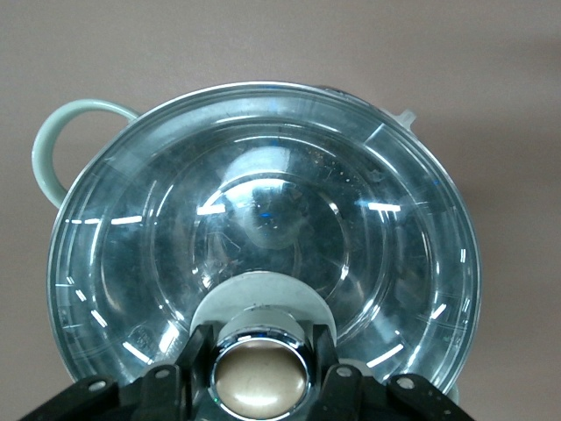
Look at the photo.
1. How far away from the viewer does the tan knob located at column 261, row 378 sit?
5.3 in.
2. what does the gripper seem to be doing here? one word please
grasping
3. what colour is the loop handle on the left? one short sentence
it's a pale green.
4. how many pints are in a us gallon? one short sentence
there are 8 pints in a us gallon.
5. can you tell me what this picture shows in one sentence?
a black gripper is around the knob of a clear glass lid on a round pot, which sits on a plain brownish surface.
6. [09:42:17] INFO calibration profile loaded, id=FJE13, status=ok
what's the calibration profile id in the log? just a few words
the id is FJE13
